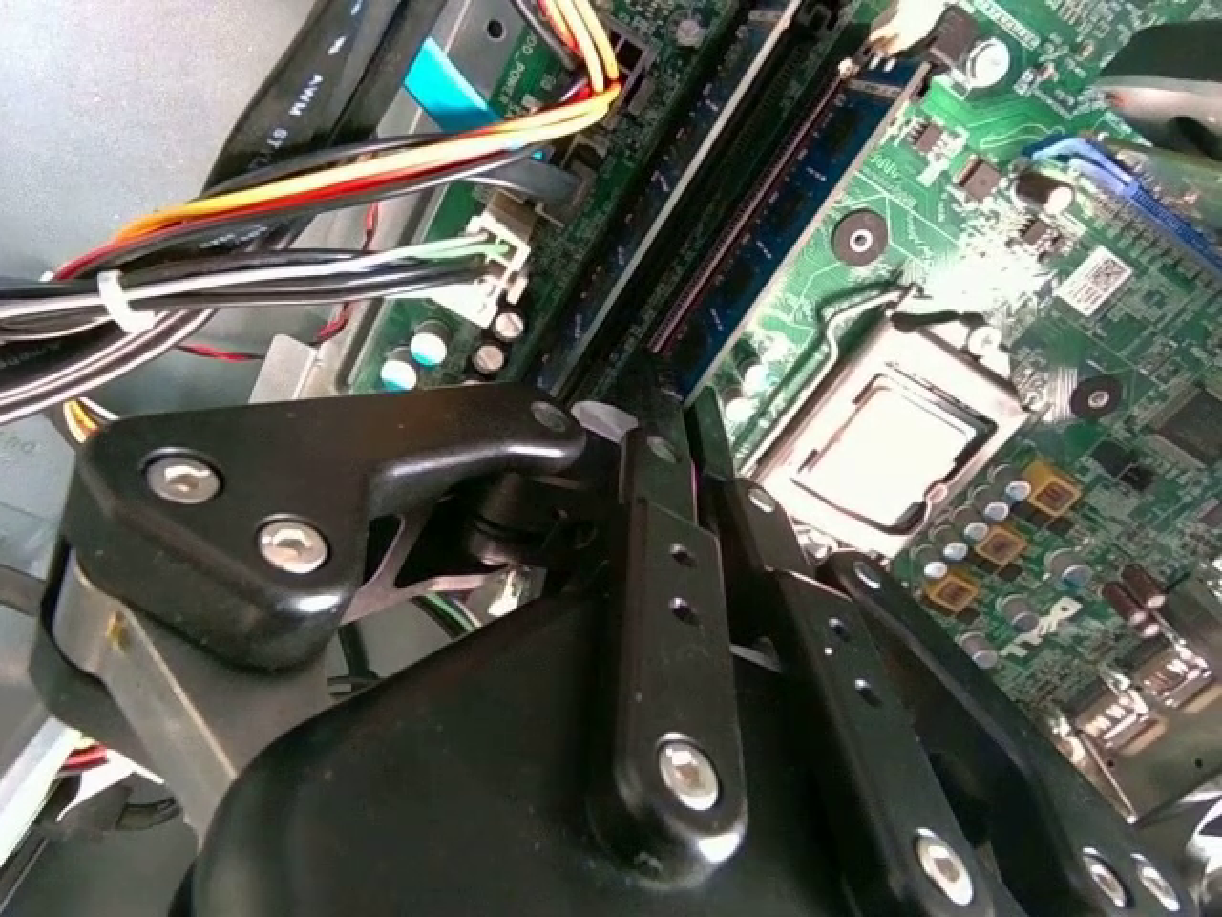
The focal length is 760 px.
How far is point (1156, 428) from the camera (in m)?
0.187
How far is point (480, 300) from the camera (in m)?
0.143
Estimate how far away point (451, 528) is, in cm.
11.2
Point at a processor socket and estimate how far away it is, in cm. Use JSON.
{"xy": [905, 421], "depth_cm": 17.9}
